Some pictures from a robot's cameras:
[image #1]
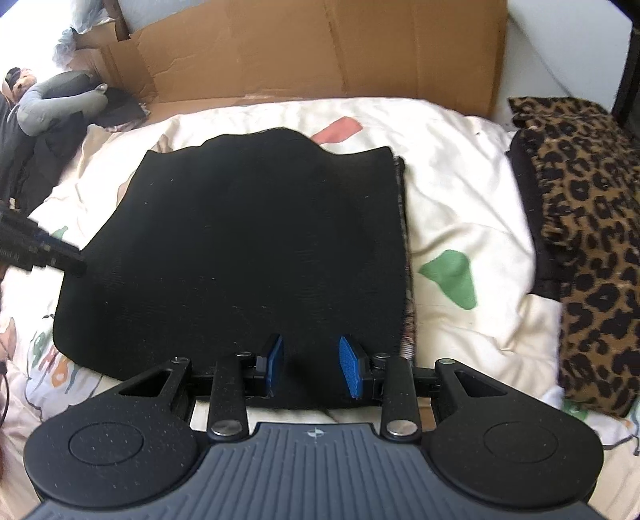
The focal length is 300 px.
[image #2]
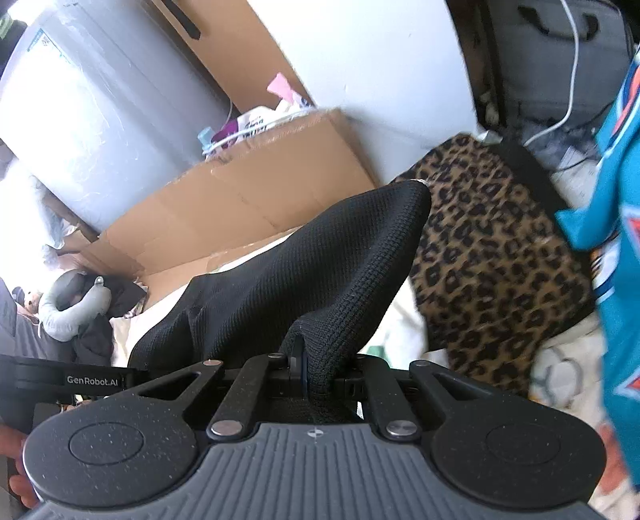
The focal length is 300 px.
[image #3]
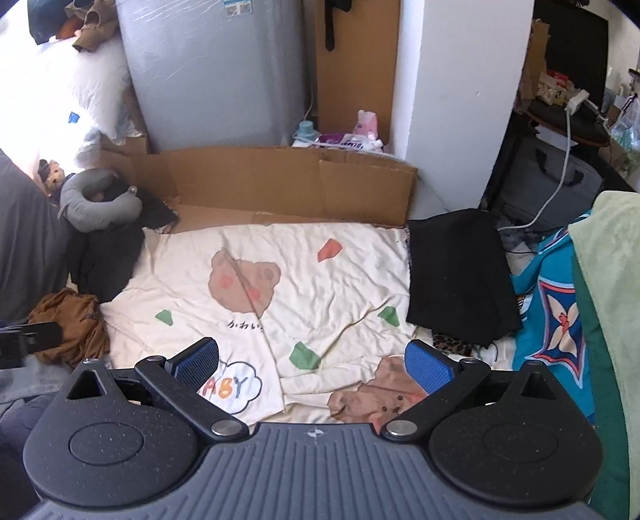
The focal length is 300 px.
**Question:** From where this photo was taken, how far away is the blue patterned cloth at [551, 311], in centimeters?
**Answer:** Approximately 43.4 centimetres.

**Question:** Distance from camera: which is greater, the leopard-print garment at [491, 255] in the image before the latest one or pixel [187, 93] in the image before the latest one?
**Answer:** Pixel [187, 93] in the image before the latest one.

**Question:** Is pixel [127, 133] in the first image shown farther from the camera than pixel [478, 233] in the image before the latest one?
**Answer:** Yes.

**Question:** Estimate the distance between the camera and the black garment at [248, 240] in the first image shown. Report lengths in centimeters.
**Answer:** Approximately 23.1 centimetres.

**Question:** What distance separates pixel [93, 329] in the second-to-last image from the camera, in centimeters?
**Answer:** Approximately 63.6 centimetres.

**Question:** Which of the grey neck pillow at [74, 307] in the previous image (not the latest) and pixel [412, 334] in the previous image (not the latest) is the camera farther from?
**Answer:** The grey neck pillow at [74, 307] in the previous image (not the latest).

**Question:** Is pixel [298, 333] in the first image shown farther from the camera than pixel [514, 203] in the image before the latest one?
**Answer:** No.

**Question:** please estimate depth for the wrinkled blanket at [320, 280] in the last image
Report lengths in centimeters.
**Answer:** Approximately 72.1 centimetres.

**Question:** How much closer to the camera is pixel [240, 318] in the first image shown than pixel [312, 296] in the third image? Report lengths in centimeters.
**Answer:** 48.8 centimetres.

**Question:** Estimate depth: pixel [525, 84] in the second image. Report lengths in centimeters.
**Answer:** Approximately 42.0 centimetres.

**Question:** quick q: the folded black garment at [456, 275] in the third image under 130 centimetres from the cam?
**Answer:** Yes.

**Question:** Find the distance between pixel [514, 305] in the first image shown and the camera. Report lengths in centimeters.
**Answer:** Approximately 18.3 centimetres.

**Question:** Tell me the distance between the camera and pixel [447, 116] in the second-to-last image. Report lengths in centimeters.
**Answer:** Approximately 40.1 centimetres.

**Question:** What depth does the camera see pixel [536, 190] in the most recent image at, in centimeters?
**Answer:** Approximately 75.8 centimetres.

